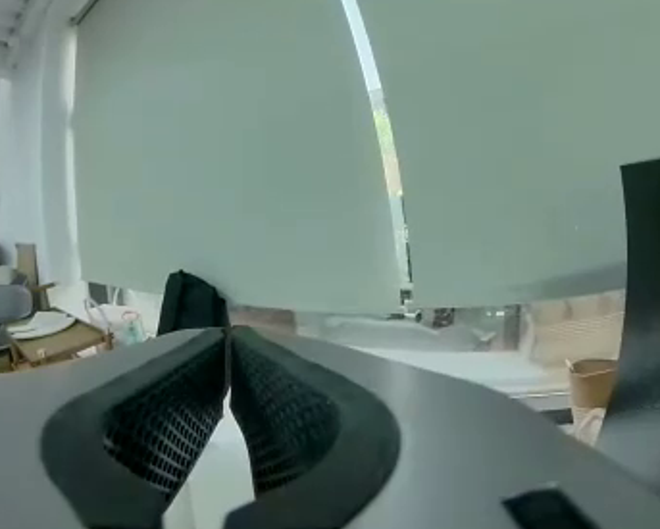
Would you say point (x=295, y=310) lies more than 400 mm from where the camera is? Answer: Yes
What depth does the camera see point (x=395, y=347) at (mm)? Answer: About 1317 mm
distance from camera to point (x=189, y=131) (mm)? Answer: About 861 mm
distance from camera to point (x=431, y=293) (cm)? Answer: About 71.9 cm
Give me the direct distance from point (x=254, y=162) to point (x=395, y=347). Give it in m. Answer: About 0.964 m
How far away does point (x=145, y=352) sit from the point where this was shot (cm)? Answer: About 8.0 cm
